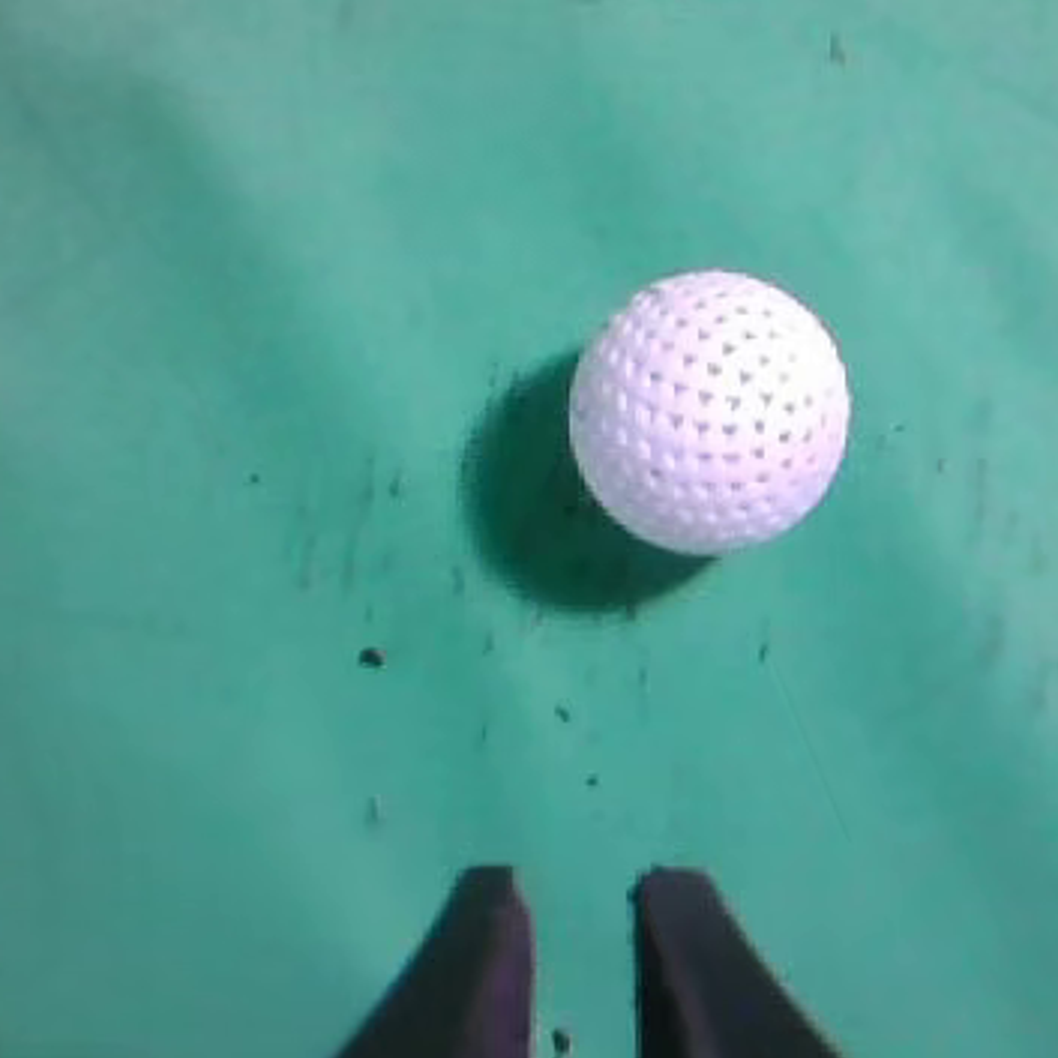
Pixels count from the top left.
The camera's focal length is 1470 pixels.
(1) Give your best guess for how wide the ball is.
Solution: 4.1 centimetres
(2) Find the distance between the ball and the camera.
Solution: Roughly 20.2 centimetres.
